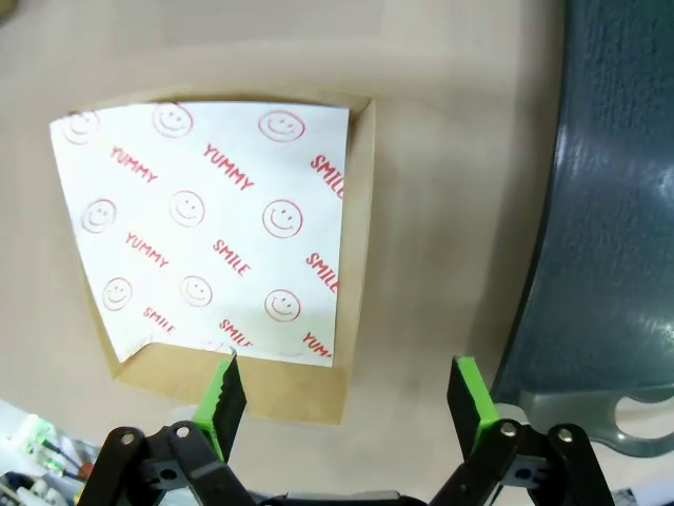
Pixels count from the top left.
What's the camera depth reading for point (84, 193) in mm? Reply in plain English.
The distance between the lens and point (84, 193) is 139 mm.
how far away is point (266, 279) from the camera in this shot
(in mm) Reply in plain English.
From the viewpoint of this photo, point (266, 279) is 176 mm away.
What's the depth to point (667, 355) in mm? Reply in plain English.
The distance from the camera to point (667, 355) comes out to 169 mm.
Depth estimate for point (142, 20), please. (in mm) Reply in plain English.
Point (142, 20) sits 134 mm from the camera.
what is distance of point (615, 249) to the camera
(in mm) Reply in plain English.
The distance from the camera to point (615, 249) comes out to 149 mm.
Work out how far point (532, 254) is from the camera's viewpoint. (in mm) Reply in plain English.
In camera coordinates, point (532, 254) has a depth of 158 mm.
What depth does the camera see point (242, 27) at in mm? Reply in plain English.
In camera coordinates, point (242, 27) has a depth of 134 mm.
